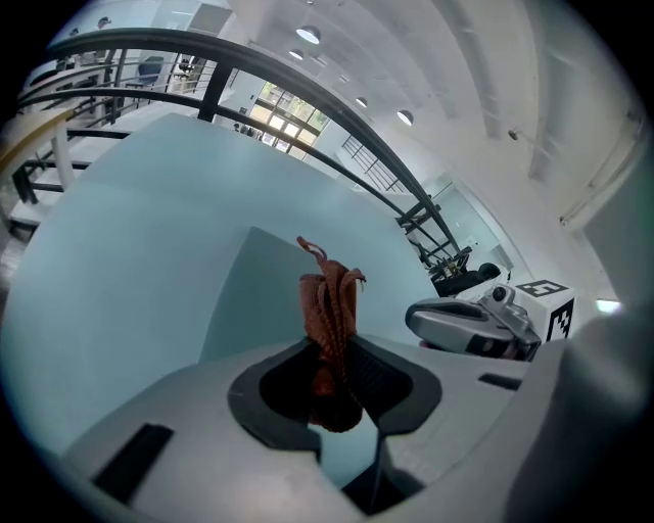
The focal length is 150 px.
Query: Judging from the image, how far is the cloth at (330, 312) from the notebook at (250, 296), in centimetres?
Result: 10.8 centimetres.
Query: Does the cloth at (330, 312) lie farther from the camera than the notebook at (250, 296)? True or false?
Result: False.
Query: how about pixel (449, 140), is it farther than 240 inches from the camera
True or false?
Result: False.
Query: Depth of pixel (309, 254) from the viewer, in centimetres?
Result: 25.2 centimetres.
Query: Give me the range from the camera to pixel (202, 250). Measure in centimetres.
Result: 15.5 centimetres.
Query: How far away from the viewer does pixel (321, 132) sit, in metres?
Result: 5.448 metres.
